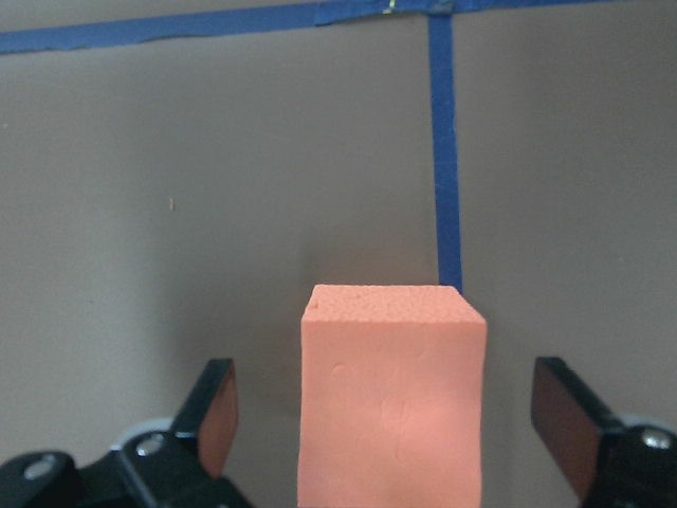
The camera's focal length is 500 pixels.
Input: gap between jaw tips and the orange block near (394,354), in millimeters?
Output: About 12 millimeters.
